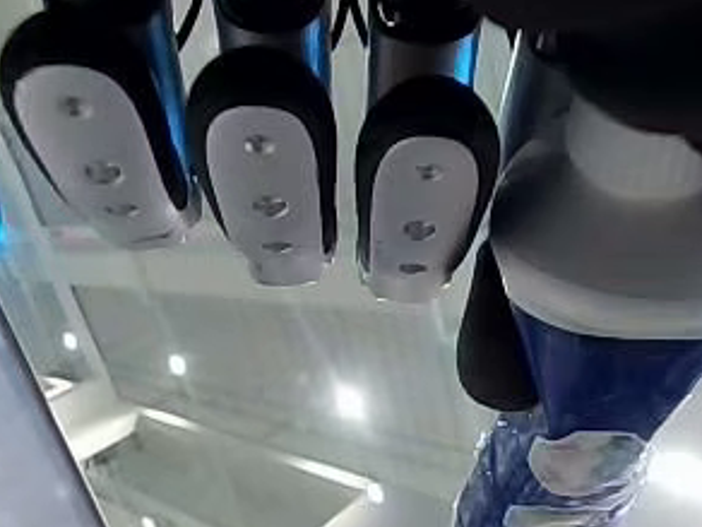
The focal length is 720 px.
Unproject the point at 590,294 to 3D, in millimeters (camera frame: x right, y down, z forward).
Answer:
(34, 4, 102)

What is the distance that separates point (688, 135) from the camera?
0.06 meters

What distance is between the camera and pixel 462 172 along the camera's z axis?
4.21 inches

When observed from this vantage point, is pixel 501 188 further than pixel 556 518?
No

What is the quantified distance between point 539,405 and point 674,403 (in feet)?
0.10

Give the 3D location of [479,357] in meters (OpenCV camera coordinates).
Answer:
(0.026, 0.019, 0.146)

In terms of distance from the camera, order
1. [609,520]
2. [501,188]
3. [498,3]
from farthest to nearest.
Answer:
1. [609,520]
2. [501,188]
3. [498,3]

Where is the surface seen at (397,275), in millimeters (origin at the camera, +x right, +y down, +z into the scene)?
(9, 2, 132)

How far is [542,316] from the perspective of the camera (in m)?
0.12

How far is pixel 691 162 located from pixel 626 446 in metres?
0.07

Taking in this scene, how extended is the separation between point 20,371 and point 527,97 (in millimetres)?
325

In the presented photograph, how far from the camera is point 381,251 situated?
0.12 metres

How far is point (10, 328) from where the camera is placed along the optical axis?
361mm

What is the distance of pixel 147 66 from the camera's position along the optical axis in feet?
0.30

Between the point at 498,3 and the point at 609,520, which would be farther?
the point at 609,520

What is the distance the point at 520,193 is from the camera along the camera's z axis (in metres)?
0.10

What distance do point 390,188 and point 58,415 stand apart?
0.31 meters

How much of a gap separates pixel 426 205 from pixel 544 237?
2.1cm

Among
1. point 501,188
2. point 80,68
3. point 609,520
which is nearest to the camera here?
point 80,68

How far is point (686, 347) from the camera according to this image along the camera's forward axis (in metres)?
0.10

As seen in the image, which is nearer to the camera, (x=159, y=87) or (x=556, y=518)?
(x=159, y=87)

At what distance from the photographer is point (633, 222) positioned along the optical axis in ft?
0.29

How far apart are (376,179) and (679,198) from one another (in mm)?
45
